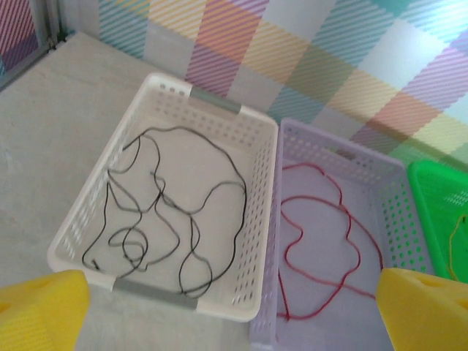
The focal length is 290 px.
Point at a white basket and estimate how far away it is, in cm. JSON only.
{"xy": [166, 102], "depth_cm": 44.7}
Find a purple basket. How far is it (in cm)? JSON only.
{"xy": [373, 179], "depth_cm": 54.4}
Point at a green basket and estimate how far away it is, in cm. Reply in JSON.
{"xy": [439, 186], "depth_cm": 54.7}
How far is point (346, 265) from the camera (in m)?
0.453
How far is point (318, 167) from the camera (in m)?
0.537
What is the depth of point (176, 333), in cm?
32.6
